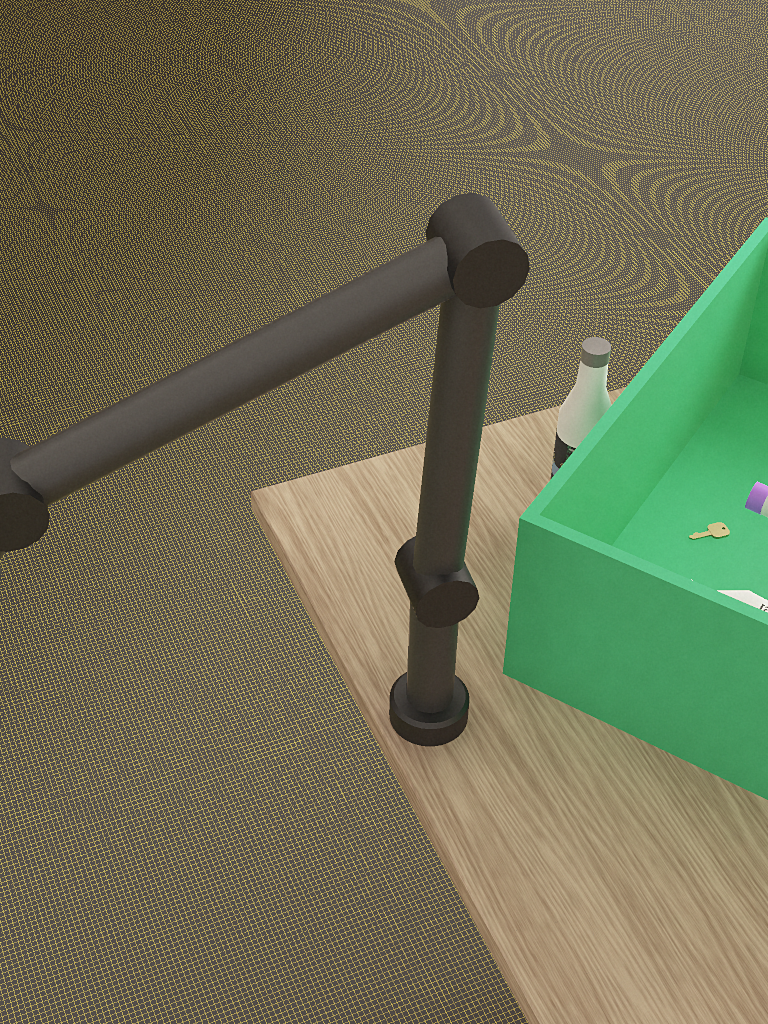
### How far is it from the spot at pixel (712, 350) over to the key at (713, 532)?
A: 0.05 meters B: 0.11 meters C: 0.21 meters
C

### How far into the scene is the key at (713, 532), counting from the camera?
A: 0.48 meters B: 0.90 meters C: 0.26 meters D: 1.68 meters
D

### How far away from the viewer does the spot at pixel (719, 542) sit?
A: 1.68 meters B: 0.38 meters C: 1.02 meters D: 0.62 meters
A

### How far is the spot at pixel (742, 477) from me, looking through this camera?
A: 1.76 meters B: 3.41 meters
A

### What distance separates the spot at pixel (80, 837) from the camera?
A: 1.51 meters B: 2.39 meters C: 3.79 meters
B

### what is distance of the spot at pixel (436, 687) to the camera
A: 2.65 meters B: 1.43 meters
B

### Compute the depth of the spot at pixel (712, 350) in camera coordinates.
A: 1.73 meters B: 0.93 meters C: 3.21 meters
A

